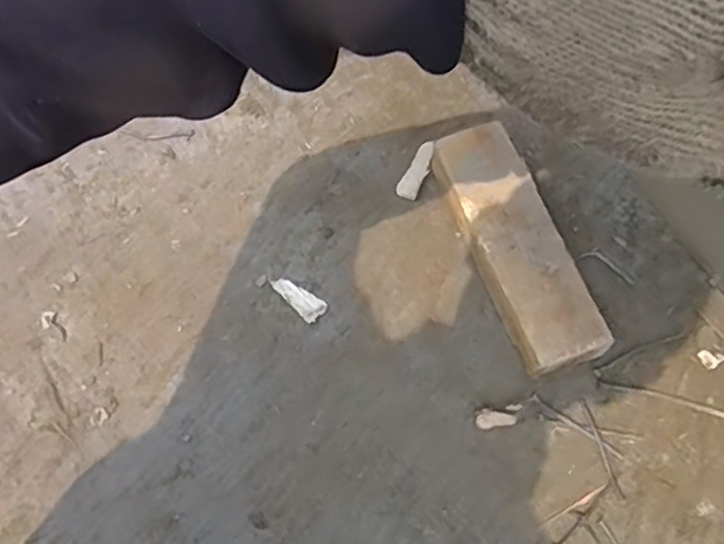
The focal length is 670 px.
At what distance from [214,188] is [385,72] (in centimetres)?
19.8

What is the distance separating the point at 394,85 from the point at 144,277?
0.959 ft

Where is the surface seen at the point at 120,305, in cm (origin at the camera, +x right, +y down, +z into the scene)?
(-20.7, 2.9, 57.3)

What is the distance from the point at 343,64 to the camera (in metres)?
0.661

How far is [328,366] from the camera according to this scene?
0.545 meters

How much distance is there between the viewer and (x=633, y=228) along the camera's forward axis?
1.894ft

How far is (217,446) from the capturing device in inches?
20.62

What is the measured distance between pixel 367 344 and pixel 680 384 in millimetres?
247

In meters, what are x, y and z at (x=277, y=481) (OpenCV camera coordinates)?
(-0.065, 0.160, 0.511)

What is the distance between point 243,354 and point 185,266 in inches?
3.79

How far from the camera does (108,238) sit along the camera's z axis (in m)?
0.598

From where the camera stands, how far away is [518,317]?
509mm

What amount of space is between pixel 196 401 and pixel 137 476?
70 millimetres

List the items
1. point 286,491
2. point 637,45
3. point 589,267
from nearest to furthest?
1. point 637,45
2. point 286,491
3. point 589,267

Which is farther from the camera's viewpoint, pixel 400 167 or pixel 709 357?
pixel 400 167

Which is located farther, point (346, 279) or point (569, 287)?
point (346, 279)

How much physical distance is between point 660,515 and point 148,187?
0.504m

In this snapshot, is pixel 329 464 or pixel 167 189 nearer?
pixel 329 464

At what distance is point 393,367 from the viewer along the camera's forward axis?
54.1 cm

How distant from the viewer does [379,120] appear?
2.064 feet

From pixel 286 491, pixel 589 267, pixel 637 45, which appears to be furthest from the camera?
pixel 589 267

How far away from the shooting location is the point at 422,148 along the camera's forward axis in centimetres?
61.2

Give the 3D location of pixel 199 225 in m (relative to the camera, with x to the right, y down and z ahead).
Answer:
(-0.145, -0.042, 0.595)
